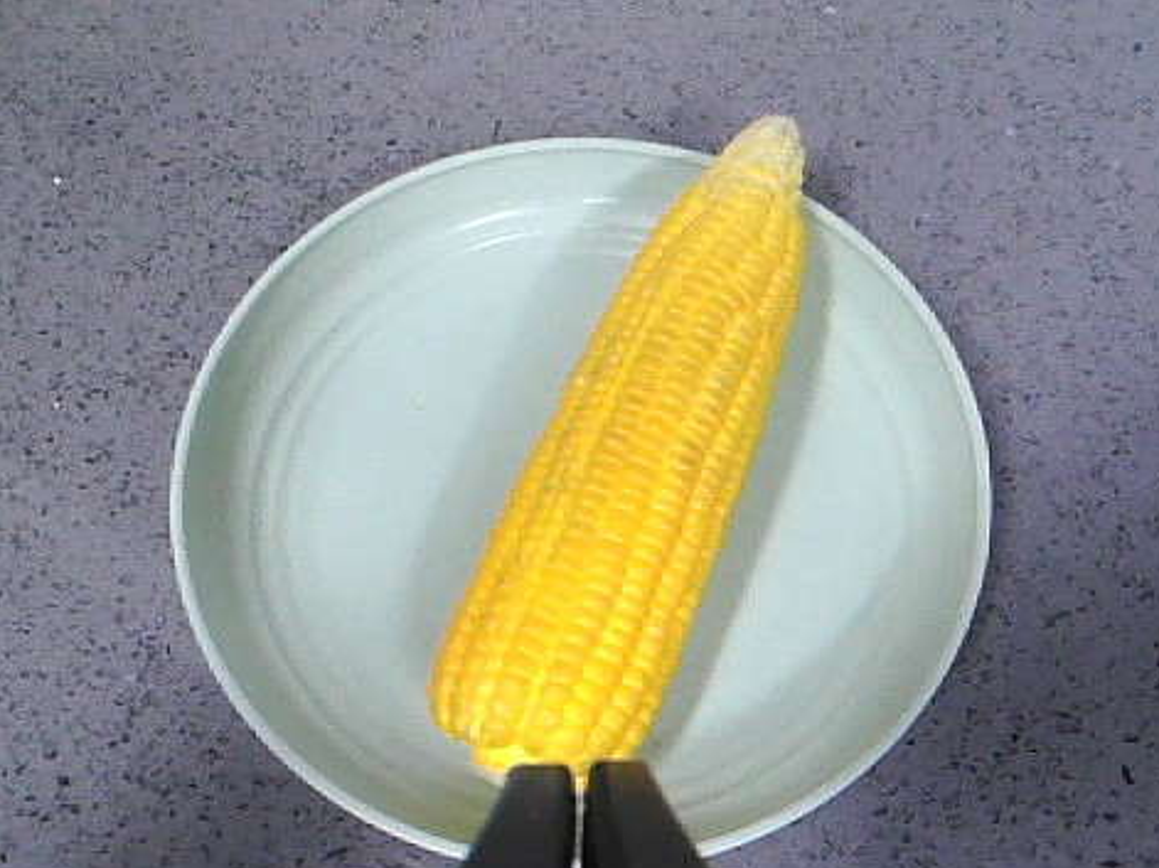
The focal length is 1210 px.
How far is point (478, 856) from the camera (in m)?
0.095
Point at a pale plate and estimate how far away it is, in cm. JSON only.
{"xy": [372, 397], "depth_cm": 32.2}
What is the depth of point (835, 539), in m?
0.308
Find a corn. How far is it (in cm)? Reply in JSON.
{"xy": [579, 601], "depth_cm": 25.6}
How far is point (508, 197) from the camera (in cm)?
33.6
